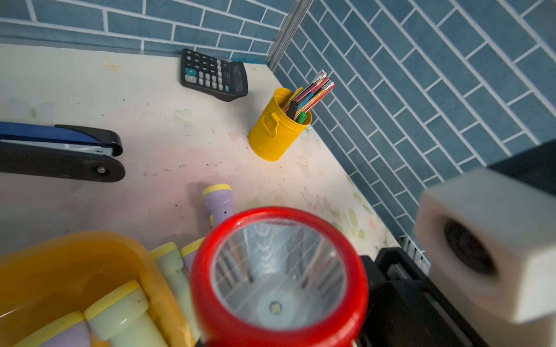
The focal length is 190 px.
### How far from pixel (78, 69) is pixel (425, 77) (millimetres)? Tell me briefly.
~702 mm

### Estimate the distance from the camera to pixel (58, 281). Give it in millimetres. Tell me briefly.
Somewhere near 190 mm.

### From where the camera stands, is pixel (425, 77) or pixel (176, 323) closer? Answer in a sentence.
Pretty sure it's pixel (176, 323).

